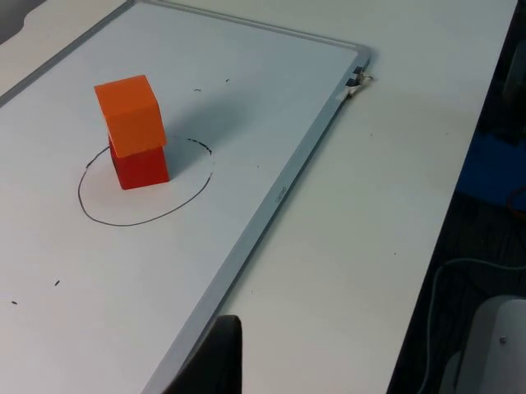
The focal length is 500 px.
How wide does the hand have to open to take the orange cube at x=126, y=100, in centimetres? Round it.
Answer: 5
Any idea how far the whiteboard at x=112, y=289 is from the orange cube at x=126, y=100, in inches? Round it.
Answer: 7
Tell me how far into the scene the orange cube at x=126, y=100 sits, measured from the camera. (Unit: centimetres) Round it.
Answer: 46
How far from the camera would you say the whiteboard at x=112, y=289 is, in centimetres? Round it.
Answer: 45
